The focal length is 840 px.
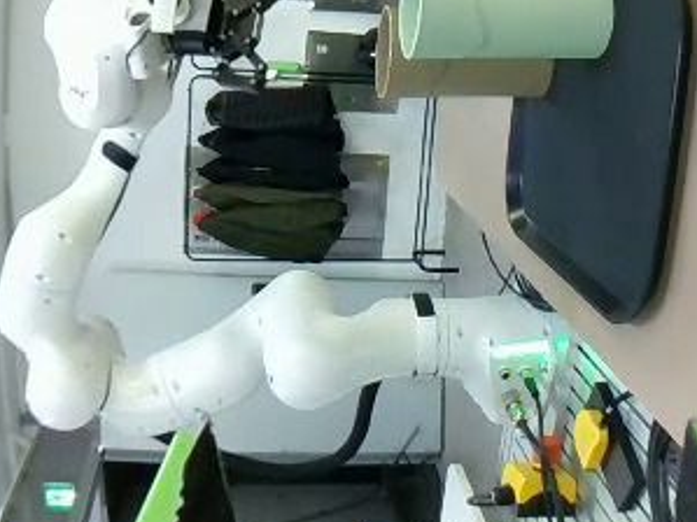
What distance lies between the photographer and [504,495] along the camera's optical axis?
106.7 centimetres

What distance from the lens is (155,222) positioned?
436.2 centimetres

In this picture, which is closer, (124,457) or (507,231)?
(507,231)

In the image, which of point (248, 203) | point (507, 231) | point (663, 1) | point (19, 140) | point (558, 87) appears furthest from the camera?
point (248, 203)

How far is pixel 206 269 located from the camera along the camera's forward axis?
14.742ft

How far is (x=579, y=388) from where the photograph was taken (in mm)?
1004

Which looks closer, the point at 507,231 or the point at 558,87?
the point at 558,87

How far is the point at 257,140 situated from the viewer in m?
4.317

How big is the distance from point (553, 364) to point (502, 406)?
3.80 inches

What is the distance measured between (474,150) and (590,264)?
40.0 cm

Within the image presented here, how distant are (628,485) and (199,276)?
378.4 centimetres

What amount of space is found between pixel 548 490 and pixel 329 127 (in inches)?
138.51

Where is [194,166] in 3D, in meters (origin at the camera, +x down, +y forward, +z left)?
(-0.476, 4.289, 0.795)

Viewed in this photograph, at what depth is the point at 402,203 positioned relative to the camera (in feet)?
15.024

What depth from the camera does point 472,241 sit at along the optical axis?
4.126 m

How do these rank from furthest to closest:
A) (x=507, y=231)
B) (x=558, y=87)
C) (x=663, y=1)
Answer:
(x=507, y=231) → (x=558, y=87) → (x=663, y=1)

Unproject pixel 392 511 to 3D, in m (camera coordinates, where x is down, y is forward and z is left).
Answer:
(1.445, 4.735, -0.236)

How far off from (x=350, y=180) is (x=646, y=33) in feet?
13.115

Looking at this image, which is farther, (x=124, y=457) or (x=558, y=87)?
(x=124, y=457)

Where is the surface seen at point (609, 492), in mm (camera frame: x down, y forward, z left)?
(274, 929, -298)

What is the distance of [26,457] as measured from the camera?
4.231 metres

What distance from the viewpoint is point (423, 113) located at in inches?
175.77

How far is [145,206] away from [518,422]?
3.512m
